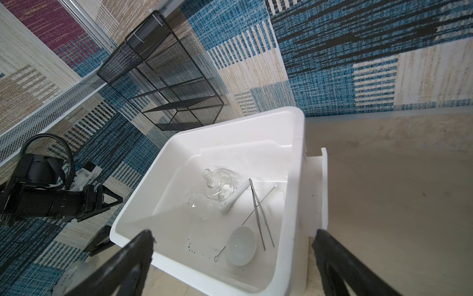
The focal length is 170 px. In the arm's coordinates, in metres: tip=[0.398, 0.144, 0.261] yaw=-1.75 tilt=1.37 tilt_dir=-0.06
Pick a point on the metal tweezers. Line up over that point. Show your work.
Metal tweezers: at (257, 202)
Where the gripper would land: (275, 275)
Gap right in the picture ~ -0.065 m
Gap up in the picture ~ 0.170 m
Picture right, in the arm's axes = (cos(yaw), sin(yaw)) = (cos(-1.75), sin(-1.75)) = (-0.178, -0.984)
Picture up, in the arm's axes = (-sin(yaw), cos(yaw)) = (0.984, -0.178)
Move = gap right * picture right + gap up * picture up = -0.065 * (-0.178, -0.984) + 0.170 * (0.984, -0.178) = (0.179, 0.034) m
Target = tip + move = (0.398, 0.144) + (0.179, 0.034) = (0.577, 0.178) m
Distance to move = sqrt(0.179**2 + 0.034**2) = 0.182 m
Already lined up (within 0.02 m)? 0.182 >= 0.02, so no
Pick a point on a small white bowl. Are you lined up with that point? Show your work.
Small white bowl: at (242, 241)
Where the gripper would land: (275, 275)
Gap right in the picture ~ -0.107 m
Gap up in the picture ~ 0.102 m
Picture right, in the arm's axes = (cos(yaw), sin(yaw)) = (cos(-1.75), sin(-1.75)) = (-0.178, -0.984)
Picture up, in the arm's axes = (-sin(yaw), cos(yaw)) = (0.984, -0.178)
Move = gap right * picture right + gap up * picture up = -0.107 * (-0.178, -0.984) + 0.102 * (0.984, -0.178) = (0.119, 0.087) m
Target = tip + move = (0.398, 0.144) + (0.119, 0.087) = (0.517, 0.231) m
Distance to move = sqrt(0.119**2 + 0.087**2) = 0.147 m
Lined up (within 0.02 m)? 0.147 >= 0.02, so no
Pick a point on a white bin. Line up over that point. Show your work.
White bin: at (255, 145)
Where the gripper would land: (275, 275)
Gap right in the picture ~ -0.016 m
Gap up in the picture ~ 0.220 m
Picture right, in the arm's axes = (cos(yaw), sin(yaw)) = (cos(-1.75), sin(-1.75)) = (-0.178, -0.984)
Picture up, in the arm's axes = (-sin(yaw), cos(yaw)) = (0.984, -0.178)
Move = gap right * picture right + gap up * picture up = -0.016 * (-0.178, -0.984) + 0.220 * (0.984, -0.178) = (0.219, -0.023) m
Target = tip + move = (0.398, 0.144) + (0.219, -0.023) = (0.617, 0.121) m
Distance to move = sqrt(0.219**2 + (-0.023)**2) = 0.220 m
Already lined up (within 0.02 m)? 0.220 >= 0.02, so no
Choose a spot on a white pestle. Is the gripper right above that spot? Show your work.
White pestle: at (227, 202)
Where the gripper would land: (275, 275)
Gap right in the picture ~ -0.136 m
Gap up in the picture ~ 0.187 m
Picture right, in the arm's axes = (cos(yaw), sin(yaw)) = (cos(-1.75), sin(-1.75)) = (-0.178, -0.984)
Picture up, in the arm's axes = (-sin(yaw), cos(yaw)) = (0.984, -0.178)
Move = gap right * picture right + gap up * picture up = -0.136 * (-0.178, -0.984) + 0.187 * (0.984, -0.178) = (0.208, 0.101) m
Target = tip + move = (0.398, 0.144) + (0.208, 0.101) = (0.606, 0.245) m
Distance to move = sqrt(0.208**2 + 0.101**2) = 0.231 m
Lined up (within 0.02 m)? 0.231 >= 0.02, so no
